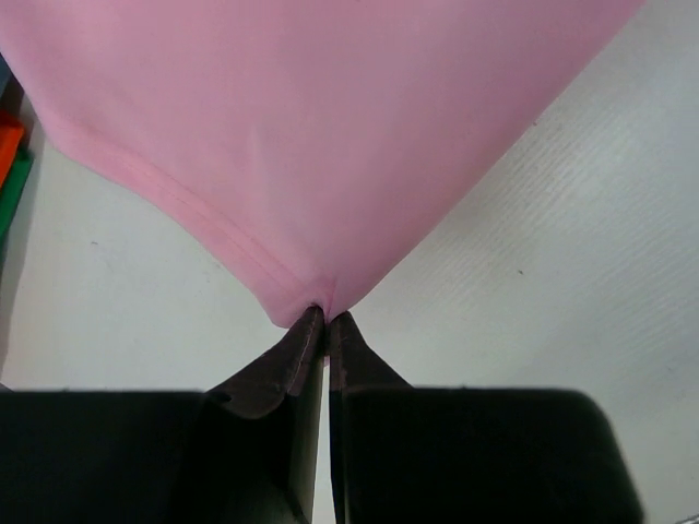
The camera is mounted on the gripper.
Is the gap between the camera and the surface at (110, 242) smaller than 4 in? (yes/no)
no
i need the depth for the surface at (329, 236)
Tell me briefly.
Maybe 7.9 in.
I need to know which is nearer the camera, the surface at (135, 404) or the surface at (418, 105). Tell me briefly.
The surface at (135, 404), it seems.
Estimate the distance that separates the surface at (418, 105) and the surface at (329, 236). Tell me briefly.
Best guess: 2.7 in.
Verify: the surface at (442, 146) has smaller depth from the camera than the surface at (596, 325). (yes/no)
yes
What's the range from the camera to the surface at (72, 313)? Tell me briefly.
Around 11.7 in.
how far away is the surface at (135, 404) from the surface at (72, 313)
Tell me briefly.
12.5 in or so.
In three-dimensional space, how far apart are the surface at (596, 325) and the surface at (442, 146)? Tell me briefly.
roughly 4.8 in
